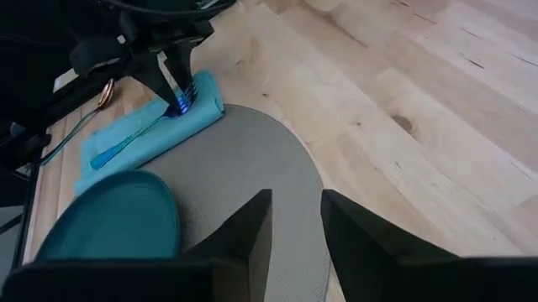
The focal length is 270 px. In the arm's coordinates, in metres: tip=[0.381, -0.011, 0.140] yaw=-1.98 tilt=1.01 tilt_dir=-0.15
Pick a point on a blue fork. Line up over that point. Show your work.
Blue fork: pixel (99, 160)
Where the gripper would land: (350, 268)
Offset right in the image ≈ -0.331 m
Offset up in the image ≈ 0.170 m
Image right, in the arm's axes = (cos(yaw), sin(yaw)) = (cos(-1.98), sin(-1.98)) = (-0.398, -0.917)
Image up, in the arm's axes = (-sin(yaw), cos(yaw)) = (0.917, -0.398)
Move = offset right × image right + offset up × image up = -0.331 × (-0.398, -0.917) + 0.170 × (0.917, -0.398) = (0.288, 0.236) m
Goal = tip + move = (0.381, -0.011) + (0.288, 0.236) = (0.669, 0.225) m
Distance to move = √(0.288² + 0.236²) = 0.372 m
Lined up already (within 0.02 m)? 0.372 ≥ 0.02, so no
